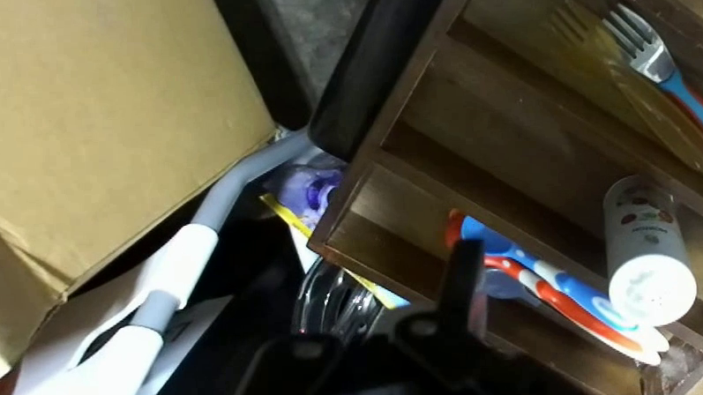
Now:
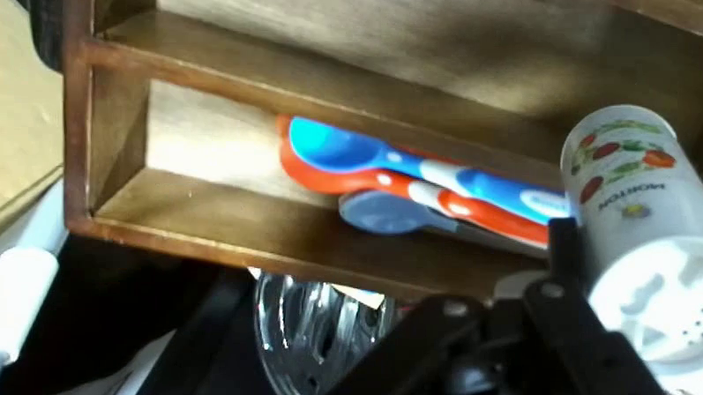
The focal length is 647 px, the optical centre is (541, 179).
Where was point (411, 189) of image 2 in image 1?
[520, 273]
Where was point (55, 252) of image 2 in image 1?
[217, 231]
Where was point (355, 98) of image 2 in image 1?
[513, 216]
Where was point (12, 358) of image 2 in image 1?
[182, 305]
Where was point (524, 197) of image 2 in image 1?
[594, 301]
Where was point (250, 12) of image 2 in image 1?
[457, 139]
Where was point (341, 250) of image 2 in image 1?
hidden
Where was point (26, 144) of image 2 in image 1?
[214, 140]
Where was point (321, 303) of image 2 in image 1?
[361, 307]
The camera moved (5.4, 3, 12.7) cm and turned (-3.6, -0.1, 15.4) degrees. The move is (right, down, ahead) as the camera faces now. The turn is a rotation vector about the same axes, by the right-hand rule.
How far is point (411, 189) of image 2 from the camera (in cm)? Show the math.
Same point in image 1: (520, 273)
Lens distortion: small
With the camera's turn undone = (520, 273) rotated by (3.6, 0.1, -15.4) degrees = (541, 234)
Disparity in x = 541 - 411 = 130 px
Pixels from centre = 541 - 541 = 0 px
Depth = (focal length · move right - pixels from centre · move ahead) / disparity = (647 · 5.4 - 0 · 12.7) / 130 = (3493.8 - 0) / 130 = 3493.8 / 130 = 26.9 cm
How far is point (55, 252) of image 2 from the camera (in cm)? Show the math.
Same point in image 1: (217, 231)
Lens distortion: small
With the camera's turn undone = (217, 231) rotated by (3.6, 0.1, -15.4) degrees = (241, 274)
Disparity in x = 241 - 55 = 186 px
Pixels from centre = 241 - 541 = -300 px
Depth = (focal length · move right - pixels from centre · move ahead) / disparity = (647 · 5.4 - (-300) · 12.7) / 186 = (3493.8 - (-3810)) / 186 = 7303.8 / 186 = 39.3 cm
